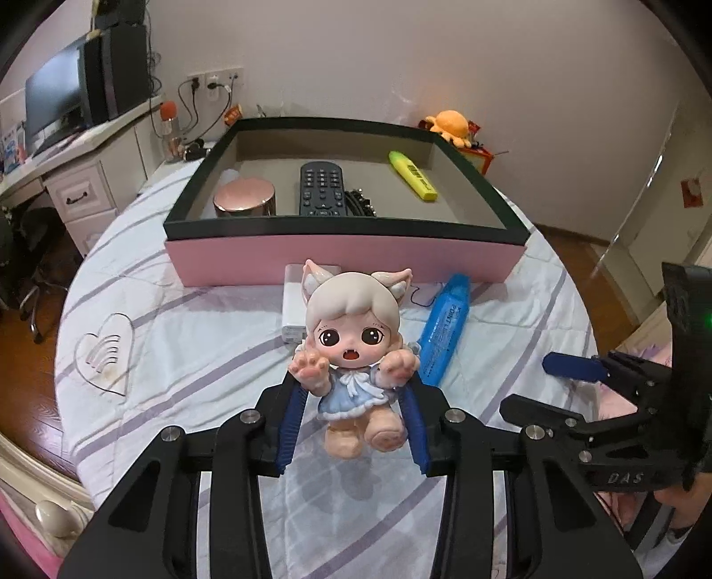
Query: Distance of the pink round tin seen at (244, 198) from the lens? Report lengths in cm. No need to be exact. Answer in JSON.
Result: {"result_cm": 17}
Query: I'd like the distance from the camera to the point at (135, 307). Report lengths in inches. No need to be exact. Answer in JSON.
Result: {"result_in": 6}
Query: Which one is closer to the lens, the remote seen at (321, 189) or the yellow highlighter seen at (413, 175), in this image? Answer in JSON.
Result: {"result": "remote"}
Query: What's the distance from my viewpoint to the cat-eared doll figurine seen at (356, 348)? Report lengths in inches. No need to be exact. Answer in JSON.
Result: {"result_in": 4}
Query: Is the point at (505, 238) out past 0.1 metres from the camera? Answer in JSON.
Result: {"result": true}
